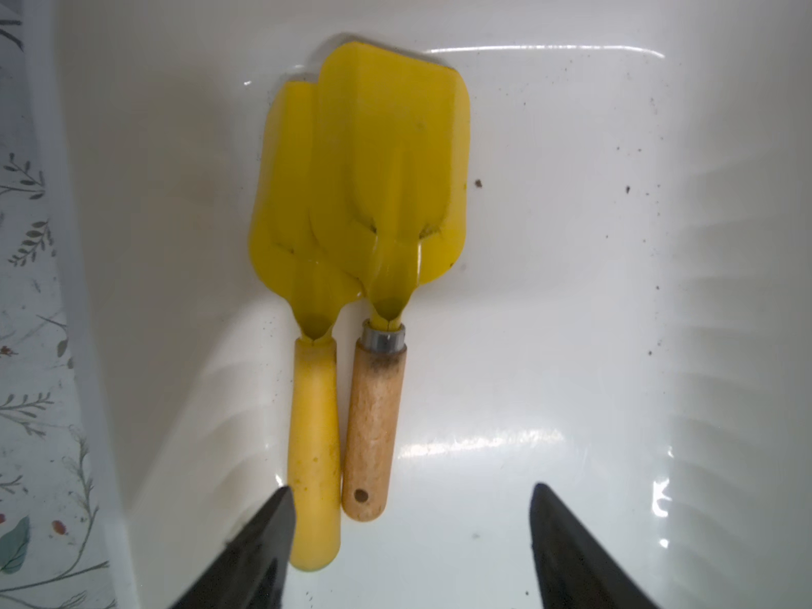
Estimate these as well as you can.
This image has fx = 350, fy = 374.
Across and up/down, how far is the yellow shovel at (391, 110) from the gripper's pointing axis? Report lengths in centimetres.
The gripper should go 0.7 centimetres to the left and 9.1 centimetres up.
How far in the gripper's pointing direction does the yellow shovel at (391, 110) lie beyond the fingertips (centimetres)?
8.4 centimetres or so.
